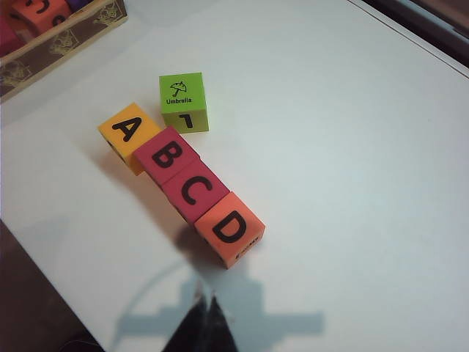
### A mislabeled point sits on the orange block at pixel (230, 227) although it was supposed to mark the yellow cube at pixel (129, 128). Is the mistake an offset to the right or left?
right

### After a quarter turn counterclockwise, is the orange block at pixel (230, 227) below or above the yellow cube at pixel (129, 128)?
above

